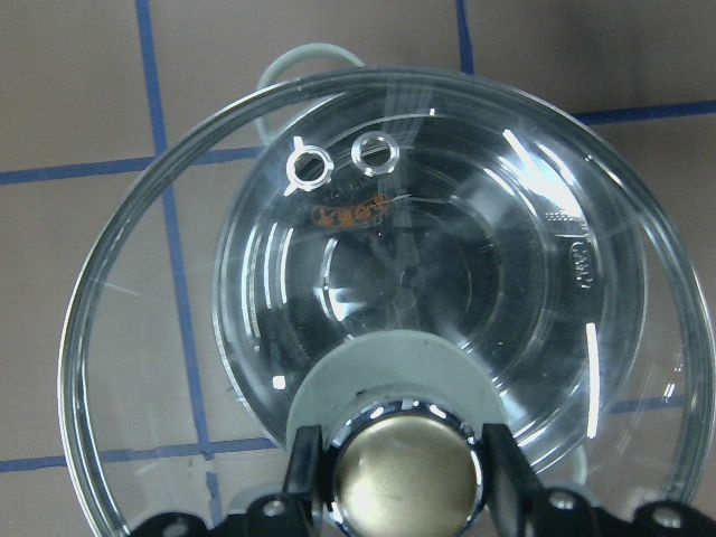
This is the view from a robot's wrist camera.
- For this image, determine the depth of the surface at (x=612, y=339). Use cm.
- 23.8cm
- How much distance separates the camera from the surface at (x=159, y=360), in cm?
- 42.7cm
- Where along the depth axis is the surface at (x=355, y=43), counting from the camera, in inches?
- 15.8in
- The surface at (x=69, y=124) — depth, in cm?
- 40.8cm
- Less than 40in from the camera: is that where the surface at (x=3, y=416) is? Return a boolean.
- true
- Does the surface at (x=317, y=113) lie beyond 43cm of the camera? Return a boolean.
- false
